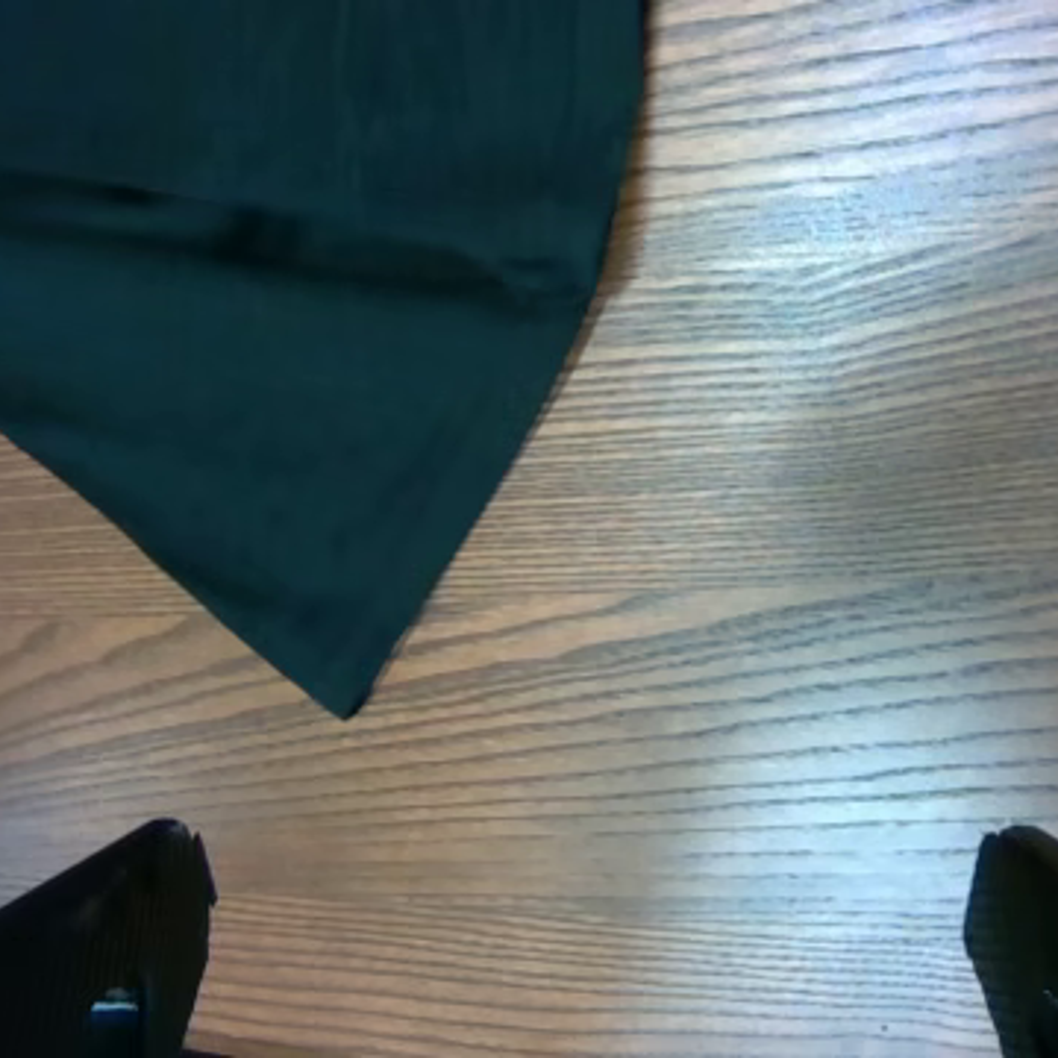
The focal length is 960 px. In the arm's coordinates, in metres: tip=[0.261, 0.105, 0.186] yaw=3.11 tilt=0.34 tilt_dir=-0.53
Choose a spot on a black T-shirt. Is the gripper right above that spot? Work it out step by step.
Black T-shirt: at (207, 221)
Where the gripper would land: (795, 474)
Offset right in the image ≈ -0.198 m
Offset up in the image ≈ 0.073 m
Image right, in the arm's axes = (cos(yaw), sin(yaw)) = (cos(3.11), sin(3.11)) = (-1.000, 0.032)
Image up, in the arm's axes = (-sin(yaw), cos(yaw)) = (-0.032, -1.000)
Move = offset right × image right + offset up × image up = -0.198 × (-1.000, 0.032) + 0.073 × (-0.032, -1.000) = (0.196, -0.079) m
Goal = tip + move = (0.261, 0.105) + (0.196, -0.079) = (0.457, 0.026) m
Length of the move = √(0.196² + (-0.079)²) = 0.211 m
Lined up (within 0.02 m)? 0.211 ≥ 0.02, so no
